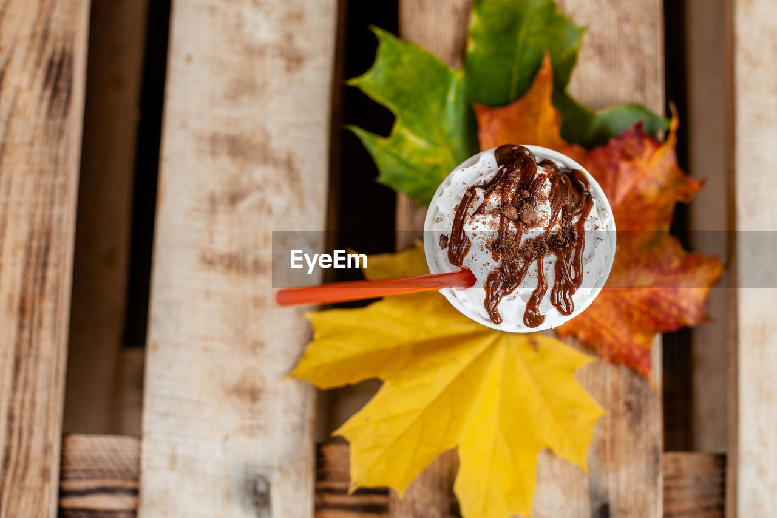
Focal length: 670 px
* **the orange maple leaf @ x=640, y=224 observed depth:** 37.9 cm
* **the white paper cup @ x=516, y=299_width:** 9.0 cm
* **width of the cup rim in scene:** 9.0 cm
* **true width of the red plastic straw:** 0.7 cm
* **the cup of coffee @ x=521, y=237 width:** 8.8 cm
